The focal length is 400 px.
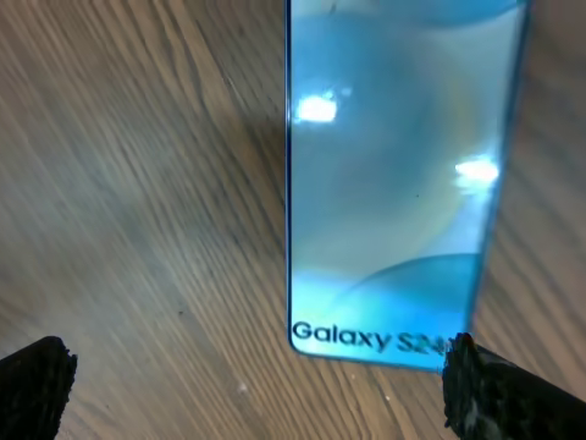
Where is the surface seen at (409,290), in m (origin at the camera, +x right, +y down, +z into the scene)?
(0.047, 0.028, 0.164)

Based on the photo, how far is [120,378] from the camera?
21.8 cm

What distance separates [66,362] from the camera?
0.302 feet

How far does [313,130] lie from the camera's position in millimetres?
148

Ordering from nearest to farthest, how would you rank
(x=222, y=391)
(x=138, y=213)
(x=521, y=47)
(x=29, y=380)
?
1. (x=29, y=380)
2. (x=521, y=47)
3. (x=138, y=213)
4. (x=222, y=391)

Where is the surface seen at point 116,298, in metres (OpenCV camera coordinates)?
(-0.092, 0.041, 0.199)

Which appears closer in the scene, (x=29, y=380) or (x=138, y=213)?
(x=29, y=380)

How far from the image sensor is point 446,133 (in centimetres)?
14.1

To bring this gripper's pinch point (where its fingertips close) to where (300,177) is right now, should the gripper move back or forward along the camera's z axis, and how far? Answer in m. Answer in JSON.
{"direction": "forward", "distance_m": 0.060}

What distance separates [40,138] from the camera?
0.572ft

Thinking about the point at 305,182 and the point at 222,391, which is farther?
the point at 222,391

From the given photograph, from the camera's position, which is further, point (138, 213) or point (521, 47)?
point (138, 213)

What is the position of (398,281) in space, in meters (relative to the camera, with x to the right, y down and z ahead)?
(0.042, 0.025, 0.163)

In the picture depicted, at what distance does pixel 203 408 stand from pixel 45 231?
12.7 centimetres

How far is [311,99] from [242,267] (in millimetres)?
81

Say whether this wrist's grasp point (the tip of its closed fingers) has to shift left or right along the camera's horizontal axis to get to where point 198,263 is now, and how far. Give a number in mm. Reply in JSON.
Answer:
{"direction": "left", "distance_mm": 37}

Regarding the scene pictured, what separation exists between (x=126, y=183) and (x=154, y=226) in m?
0.023

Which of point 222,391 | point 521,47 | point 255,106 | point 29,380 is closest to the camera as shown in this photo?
point 29,380

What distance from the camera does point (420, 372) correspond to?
18.7 centimetres

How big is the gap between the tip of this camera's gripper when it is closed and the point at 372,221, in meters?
0.080

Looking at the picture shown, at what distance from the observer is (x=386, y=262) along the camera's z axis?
161 mm

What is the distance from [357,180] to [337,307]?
0.056 meters

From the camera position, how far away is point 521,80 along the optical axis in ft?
0.464

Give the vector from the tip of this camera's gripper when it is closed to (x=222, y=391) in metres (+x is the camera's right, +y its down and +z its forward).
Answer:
(-0.030, 0.058, 0.115)

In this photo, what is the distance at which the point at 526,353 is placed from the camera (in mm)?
176

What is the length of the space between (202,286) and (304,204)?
6.9 cm
